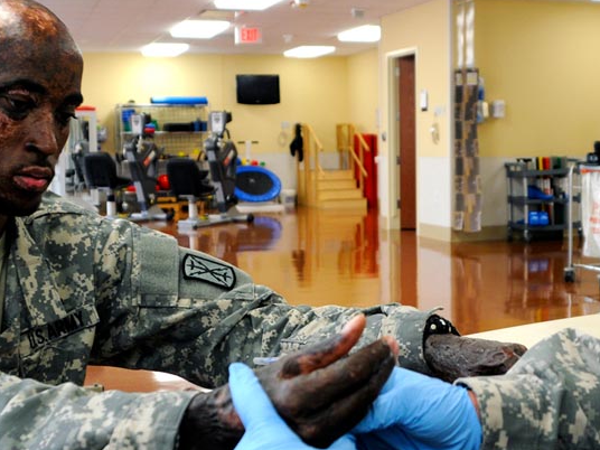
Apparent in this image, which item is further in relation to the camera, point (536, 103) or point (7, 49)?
point (536, 103)

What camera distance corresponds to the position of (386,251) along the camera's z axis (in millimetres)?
9060

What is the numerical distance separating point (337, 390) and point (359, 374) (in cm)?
3

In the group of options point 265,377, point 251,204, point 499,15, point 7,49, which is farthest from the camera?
point 251,204

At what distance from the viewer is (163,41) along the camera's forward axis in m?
14.6

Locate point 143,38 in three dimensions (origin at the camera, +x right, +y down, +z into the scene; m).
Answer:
(-2.39, -2.90, 14.10)

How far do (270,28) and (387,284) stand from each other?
698cm

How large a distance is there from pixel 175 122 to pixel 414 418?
619 inches

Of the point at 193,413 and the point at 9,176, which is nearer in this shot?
the point at 193,413

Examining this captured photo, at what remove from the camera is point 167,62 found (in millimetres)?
16634

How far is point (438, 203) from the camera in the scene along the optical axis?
10.1 m

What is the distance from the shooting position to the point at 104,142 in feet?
53.8

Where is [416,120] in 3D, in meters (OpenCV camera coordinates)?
(1.42, -1.27, 10.55)

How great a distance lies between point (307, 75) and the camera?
17.3m

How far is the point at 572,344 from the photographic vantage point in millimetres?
1210

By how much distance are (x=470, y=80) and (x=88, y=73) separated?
338 inches

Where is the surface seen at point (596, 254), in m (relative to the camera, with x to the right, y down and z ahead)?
(2.37, 0.24, 6.80)

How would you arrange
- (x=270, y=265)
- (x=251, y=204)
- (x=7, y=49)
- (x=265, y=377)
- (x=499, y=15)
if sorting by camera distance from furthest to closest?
(x=251, y=204)
(x=499, y=15)
(x=270, y=265)
(x=7, y=49)
(x=265, y=377)

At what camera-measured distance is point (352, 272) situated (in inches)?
294

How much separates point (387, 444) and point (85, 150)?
46.1ft

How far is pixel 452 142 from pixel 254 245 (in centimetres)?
250

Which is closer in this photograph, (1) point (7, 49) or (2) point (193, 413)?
(2) point (193, 413)

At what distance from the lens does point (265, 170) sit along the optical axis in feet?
49.5
